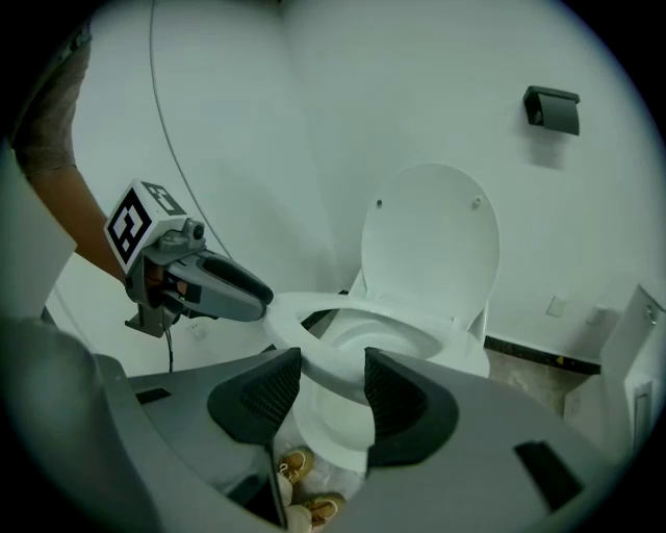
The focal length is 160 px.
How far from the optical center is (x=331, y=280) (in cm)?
116.1

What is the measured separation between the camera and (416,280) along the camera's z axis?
0.410 metres

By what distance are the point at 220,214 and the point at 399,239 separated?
71.8 centimetres

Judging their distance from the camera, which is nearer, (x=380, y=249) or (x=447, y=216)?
(x=447, y=216)

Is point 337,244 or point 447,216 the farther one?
point 337,244

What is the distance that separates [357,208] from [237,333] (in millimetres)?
946

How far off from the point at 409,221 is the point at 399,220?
0.030m

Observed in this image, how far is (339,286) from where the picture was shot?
123.9cm

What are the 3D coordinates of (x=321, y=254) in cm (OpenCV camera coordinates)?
(-8.5, -8.0, 103.3)

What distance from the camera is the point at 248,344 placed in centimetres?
78.2

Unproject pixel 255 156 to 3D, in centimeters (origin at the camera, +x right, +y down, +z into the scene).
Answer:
(-37.4, -52.6, 61.4)

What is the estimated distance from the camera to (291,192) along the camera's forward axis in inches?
31.16

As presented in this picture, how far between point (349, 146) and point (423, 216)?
0.603m

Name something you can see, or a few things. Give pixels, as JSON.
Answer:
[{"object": "seat ring", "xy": [287, 319]}]

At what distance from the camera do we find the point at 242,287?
0.641ft

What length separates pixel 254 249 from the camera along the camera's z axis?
72.7 centimetres

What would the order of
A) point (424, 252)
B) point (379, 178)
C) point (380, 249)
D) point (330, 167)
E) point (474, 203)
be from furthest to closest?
point (330, 167)
point (379, 178)
point (380, 249)
point (424, 252)
point (474, 203)

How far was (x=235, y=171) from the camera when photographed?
576 millimetres
